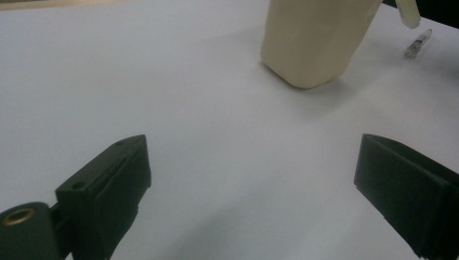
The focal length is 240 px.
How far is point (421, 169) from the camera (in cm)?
6.6
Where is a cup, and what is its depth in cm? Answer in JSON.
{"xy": [314, 37], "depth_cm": 20.5}
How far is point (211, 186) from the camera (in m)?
0.16
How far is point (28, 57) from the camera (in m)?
0.24
